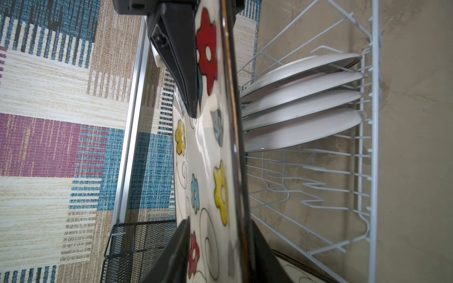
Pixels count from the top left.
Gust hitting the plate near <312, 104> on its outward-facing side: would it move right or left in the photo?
Left.
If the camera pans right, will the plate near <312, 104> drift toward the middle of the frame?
Yes.
